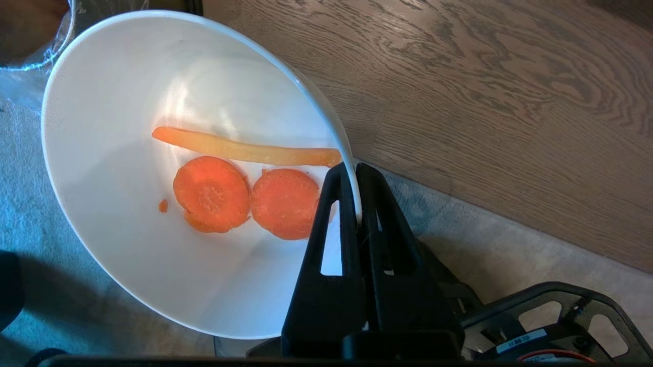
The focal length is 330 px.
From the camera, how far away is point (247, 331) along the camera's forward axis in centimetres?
13.0

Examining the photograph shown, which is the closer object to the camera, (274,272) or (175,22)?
(175,22)

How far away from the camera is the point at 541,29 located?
0.599 m

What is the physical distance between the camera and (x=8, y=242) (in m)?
0.857

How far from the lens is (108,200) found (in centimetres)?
13.4

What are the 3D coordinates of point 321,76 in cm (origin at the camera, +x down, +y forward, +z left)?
(-21.6, 65.1, 1.5)

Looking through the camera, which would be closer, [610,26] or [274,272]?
[274,272]

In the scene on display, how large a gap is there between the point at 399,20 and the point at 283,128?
1.853 feet

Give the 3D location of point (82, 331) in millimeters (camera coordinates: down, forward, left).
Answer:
(443, 982, 746)

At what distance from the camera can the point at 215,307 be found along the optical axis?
0.456ft

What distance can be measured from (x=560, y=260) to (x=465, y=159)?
375 millimetres

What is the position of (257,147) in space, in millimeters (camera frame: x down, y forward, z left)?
(-16, 139, 30)

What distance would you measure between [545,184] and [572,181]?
2.27 inches

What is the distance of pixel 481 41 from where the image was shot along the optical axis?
0.610 m

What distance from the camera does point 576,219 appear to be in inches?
29.61

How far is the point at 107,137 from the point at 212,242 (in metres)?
0.064

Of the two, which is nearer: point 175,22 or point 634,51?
point 175,22

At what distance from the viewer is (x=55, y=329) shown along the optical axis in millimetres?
982

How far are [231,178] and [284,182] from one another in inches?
0.98

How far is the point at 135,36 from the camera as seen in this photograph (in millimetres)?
101

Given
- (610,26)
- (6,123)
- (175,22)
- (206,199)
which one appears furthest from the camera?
(6,123)

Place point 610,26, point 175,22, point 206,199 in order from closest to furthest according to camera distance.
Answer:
point 175,22 < point 206,199 < point 610,26

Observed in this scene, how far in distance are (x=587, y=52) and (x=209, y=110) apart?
2.453 ft
